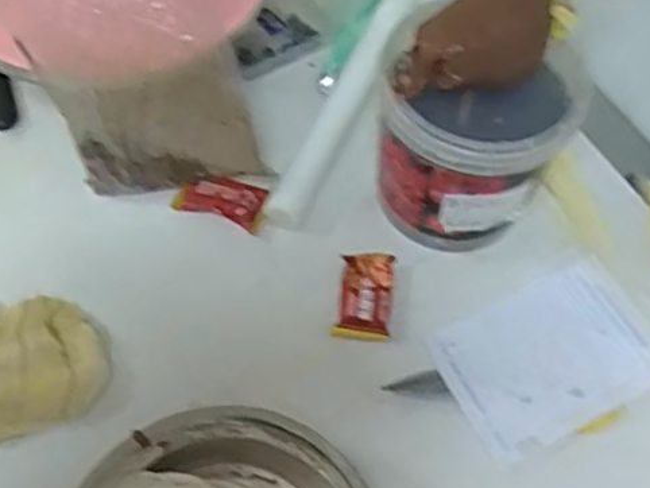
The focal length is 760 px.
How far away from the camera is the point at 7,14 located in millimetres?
572

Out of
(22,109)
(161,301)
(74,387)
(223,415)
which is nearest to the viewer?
(223,415)

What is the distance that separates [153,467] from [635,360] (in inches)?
16.49

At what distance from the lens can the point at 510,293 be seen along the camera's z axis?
0.700m

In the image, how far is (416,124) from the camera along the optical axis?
581 mm

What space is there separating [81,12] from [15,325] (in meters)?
0.255

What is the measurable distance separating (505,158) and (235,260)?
0.272m

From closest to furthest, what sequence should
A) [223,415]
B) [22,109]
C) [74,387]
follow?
[223,415]
[74,387]
[22,109]

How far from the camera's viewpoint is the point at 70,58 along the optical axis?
61.8cm

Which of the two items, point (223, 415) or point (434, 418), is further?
point (434, 418)

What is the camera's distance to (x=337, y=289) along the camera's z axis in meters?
0.693

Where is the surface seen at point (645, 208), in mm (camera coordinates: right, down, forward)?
(320, -36, 757)

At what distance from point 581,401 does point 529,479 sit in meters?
0.083

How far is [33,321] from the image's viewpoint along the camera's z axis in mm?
627

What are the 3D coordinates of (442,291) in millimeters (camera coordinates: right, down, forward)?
(109, 45, 700)

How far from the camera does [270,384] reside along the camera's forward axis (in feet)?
2.174

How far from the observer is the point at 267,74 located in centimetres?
82.0

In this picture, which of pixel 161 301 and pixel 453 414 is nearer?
pixel 453 414

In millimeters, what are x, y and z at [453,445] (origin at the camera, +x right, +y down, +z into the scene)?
(108, 169, 628)

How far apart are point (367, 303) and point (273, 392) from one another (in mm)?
115

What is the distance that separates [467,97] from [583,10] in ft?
0.724

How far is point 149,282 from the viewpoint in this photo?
0.713m

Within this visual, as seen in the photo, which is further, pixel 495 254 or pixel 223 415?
pixel 495 254
